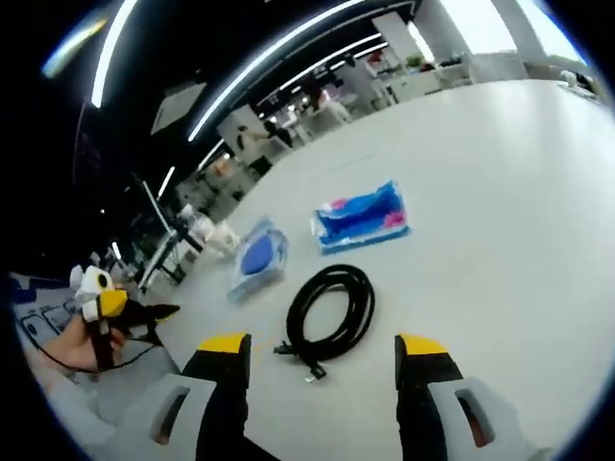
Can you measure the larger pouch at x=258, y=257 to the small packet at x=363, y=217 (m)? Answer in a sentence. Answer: distance from the larger pouch at x=258, y=257 to the small packet at x=363, y=217 is roughly 0.21 m
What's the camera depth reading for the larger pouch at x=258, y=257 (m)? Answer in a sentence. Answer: The z-distance from the camera to the larger pouch at x=258, y=257 is 0.37 m.
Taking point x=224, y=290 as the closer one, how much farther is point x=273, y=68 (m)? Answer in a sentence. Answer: The depth offset of point x=273, y=68 relative to point x=224, y=290 is 3.46 m.
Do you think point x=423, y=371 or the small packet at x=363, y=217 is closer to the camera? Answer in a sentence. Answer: Of point x=423, y=371 and the small packet at x=363, y=217, the shallower in depth is point x=423, y=371.
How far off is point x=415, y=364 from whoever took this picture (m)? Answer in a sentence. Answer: The distance between the lens and point x=415, y=364 is 0.06 m.
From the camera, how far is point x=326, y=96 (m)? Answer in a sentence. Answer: Relative to the camera, point x=326, y=96 sits at a depth of 2.11 m.
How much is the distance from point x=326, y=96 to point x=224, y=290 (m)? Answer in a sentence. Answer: The Euclidean distance from point x=326, y=96 to point x=224, y=290 measures 2.50 m.
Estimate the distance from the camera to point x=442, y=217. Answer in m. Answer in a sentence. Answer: From where the picture was taken, point x=442, y=217 is about 0.20 m away.
